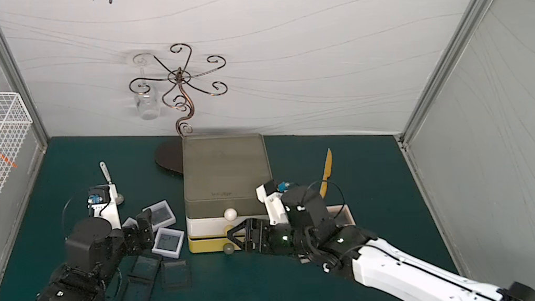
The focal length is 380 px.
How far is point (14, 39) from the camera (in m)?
0.99
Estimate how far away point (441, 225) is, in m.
1.09
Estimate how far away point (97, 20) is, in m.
0.96
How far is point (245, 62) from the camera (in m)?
0.96
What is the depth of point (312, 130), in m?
1.22
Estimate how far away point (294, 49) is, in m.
1.00
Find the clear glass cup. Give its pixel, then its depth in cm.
(148, 110), 105.5 cm
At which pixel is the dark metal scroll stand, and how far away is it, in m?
(176, 96), 0.860 m
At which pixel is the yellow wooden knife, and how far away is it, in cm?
(328, 157), 119.0 cm
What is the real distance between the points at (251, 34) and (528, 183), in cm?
70.9
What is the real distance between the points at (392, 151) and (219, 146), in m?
0.63
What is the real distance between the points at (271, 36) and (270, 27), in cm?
2.3
